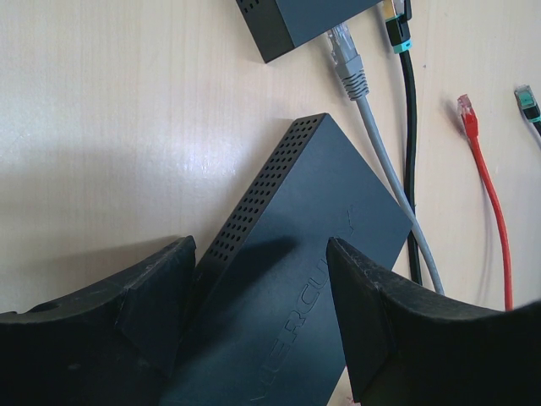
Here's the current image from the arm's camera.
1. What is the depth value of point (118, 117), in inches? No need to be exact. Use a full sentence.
From the viewpoint of this photo, point (118, 117) is 5 inches away.
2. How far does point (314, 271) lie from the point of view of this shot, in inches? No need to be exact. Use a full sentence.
Point (314, 271) is at a depth of 6 inches.
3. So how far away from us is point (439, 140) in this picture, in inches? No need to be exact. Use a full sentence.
In this image, the depth of point (439, 140) is roughly 10 inches.
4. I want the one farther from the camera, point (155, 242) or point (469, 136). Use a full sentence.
In this photo, of point (155, 242) and point (469, 136), the more distant one is point (469, 136).
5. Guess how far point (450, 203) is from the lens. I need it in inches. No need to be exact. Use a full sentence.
Seen from the camera, point (450, 203) lies at a depth of 11 inches.
